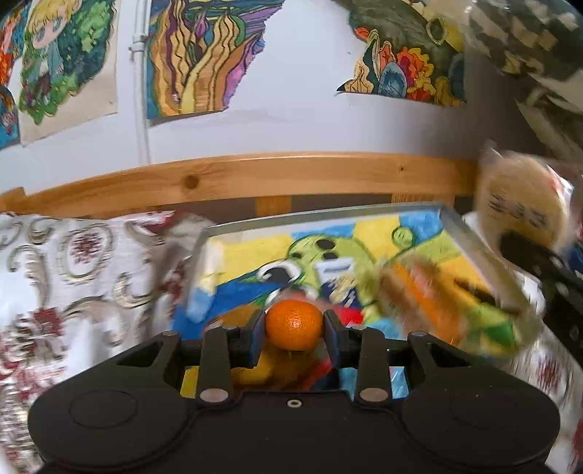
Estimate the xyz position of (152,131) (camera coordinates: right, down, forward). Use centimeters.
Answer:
(-22.1, -18.5, 35.2)

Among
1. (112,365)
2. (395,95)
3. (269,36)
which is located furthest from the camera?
(395,95)

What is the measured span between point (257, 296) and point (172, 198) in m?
0.18

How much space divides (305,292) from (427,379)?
0.24 metres

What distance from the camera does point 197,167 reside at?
0.33 meters

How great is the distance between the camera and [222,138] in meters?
0.38

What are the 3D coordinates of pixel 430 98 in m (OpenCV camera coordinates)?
(0.229, -0.258, 0.366)

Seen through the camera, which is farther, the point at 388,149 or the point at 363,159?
the point at 388,149

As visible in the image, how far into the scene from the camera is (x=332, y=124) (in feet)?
1.25

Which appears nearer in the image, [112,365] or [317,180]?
[112,365]

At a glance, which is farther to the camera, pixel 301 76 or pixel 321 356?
pixel 301 76

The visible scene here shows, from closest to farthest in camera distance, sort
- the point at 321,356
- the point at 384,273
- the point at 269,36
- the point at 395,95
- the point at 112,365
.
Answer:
the point at 112,365
the point at 321,356
the point at 384,273
the point at 269,36
the point at 395,95

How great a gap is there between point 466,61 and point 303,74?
311mm

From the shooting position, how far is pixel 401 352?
0.297 ft

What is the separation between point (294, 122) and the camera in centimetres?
37.6

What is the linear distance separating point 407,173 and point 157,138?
38.0 centimetres

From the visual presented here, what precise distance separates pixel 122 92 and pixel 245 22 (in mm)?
215

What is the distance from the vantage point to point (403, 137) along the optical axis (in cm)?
39.8

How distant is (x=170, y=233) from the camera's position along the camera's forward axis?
0.33 m

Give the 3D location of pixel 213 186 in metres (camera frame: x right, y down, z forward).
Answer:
(-0.106, -0.084, 0.340)

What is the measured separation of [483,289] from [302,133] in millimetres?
321

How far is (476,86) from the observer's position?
352 millimetres

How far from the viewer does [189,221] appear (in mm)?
348
